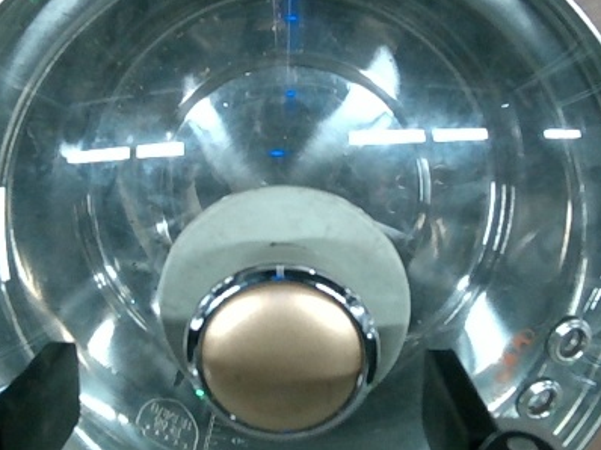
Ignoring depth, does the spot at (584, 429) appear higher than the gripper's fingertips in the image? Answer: No.
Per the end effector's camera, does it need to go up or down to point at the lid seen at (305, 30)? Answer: Up, in the image.
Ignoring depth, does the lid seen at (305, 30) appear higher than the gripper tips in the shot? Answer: Yes.
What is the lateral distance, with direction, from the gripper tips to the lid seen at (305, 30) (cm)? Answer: I'd say 1.6cm right.
